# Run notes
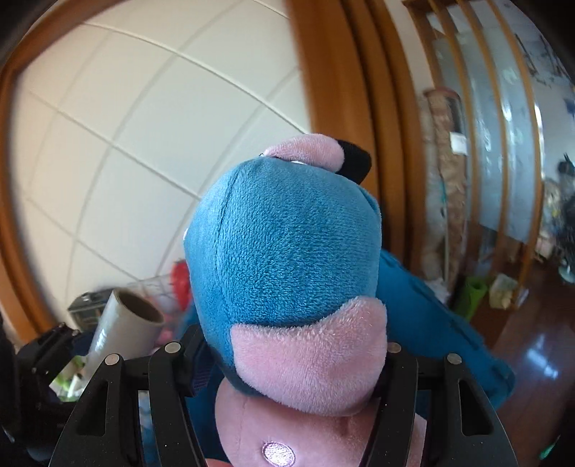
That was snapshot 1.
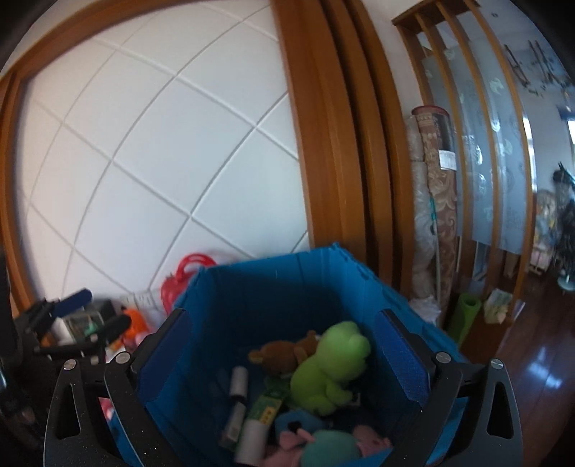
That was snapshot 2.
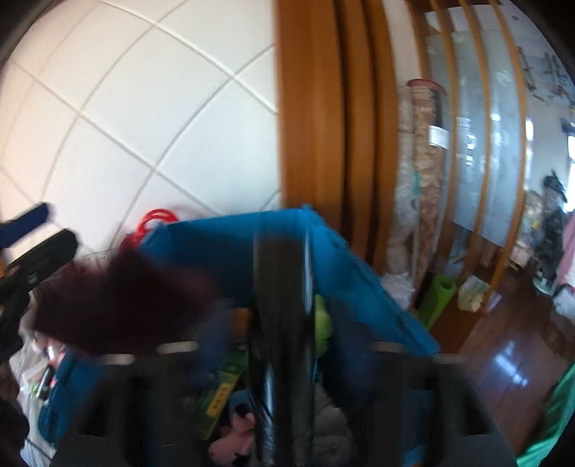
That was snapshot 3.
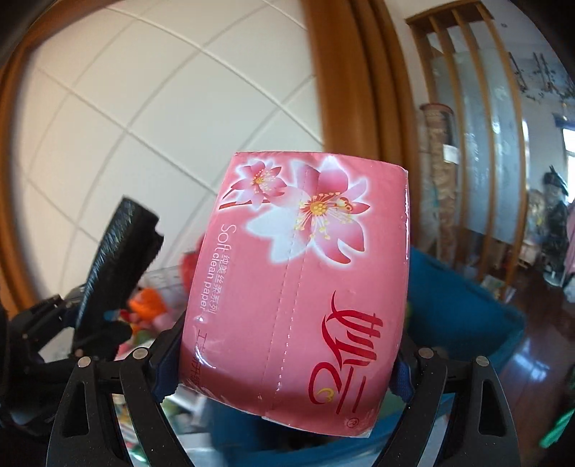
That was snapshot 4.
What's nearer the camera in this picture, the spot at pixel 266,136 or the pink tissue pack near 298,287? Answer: pink tissue pack near 298,287
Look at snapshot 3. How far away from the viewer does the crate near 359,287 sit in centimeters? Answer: 28.7
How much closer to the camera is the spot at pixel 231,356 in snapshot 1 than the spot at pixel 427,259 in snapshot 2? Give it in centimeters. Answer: 81.4
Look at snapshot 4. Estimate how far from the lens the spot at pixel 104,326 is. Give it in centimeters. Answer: 11.1
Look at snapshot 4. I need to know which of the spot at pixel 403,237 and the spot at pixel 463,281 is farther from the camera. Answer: spot at pixel 463,281
